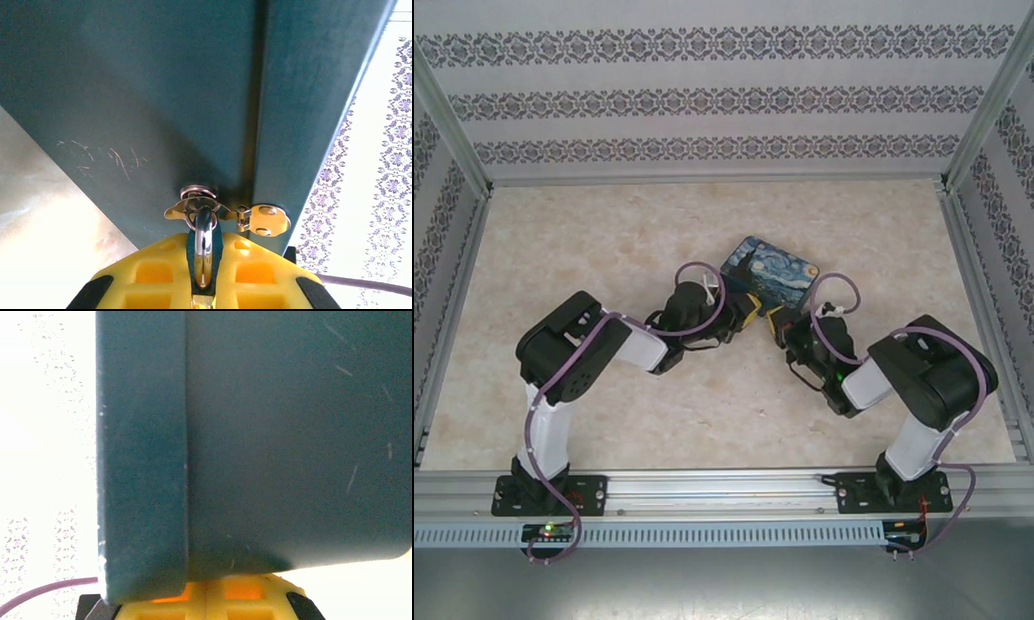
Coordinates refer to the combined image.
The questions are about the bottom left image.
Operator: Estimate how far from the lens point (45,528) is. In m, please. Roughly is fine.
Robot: I'd estimate 0.78 m.
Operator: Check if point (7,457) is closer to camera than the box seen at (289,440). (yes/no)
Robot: No.
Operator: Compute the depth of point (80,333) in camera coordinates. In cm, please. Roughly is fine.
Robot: That's 44 cm.
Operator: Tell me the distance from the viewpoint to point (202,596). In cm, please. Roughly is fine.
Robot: Approximately 6 cm.
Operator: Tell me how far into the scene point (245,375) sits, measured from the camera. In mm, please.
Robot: Approximately 65 mm.
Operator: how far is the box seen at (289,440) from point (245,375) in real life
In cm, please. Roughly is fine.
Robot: Somewhere around 2 cm.
